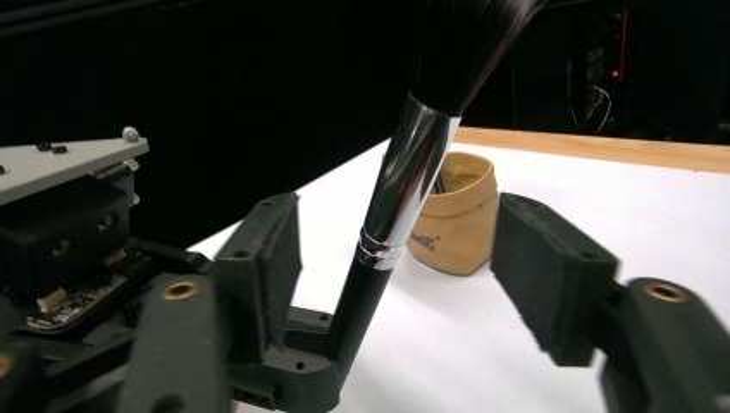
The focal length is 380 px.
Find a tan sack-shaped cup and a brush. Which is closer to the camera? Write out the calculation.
Tan sack-shaped cup: pixel (450, 243), depth ≈ 28.2 cm
Brush: pixel (467, 30), depth ≈ 6.6 cm
Depths: 6.6 < 28.2
Closer: brush
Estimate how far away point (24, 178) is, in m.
0.124
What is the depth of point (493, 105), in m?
1.434
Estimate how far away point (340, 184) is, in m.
0.527
